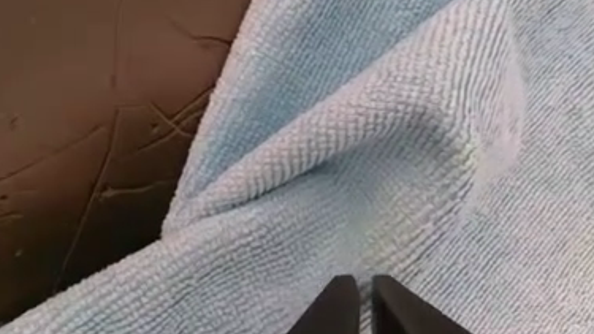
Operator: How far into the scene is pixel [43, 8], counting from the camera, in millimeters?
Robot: 111 mm.
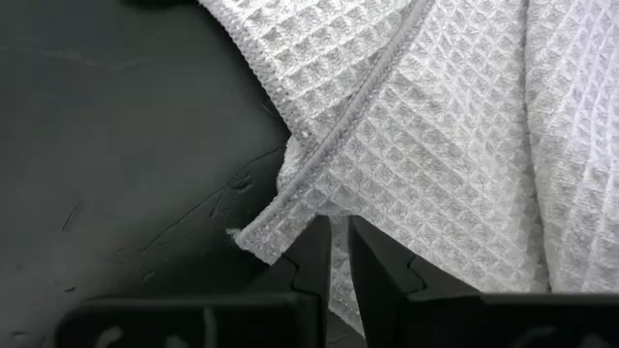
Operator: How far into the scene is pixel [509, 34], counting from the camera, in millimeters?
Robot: 136 mm.
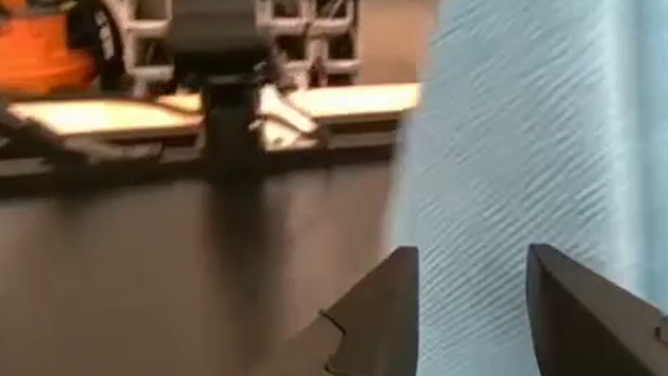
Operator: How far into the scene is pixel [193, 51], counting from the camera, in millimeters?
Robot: 487 mm.
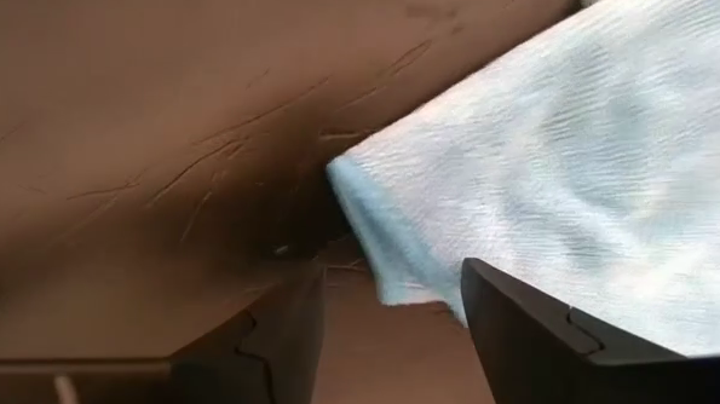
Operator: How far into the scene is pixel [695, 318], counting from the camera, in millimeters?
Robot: 144 mm.
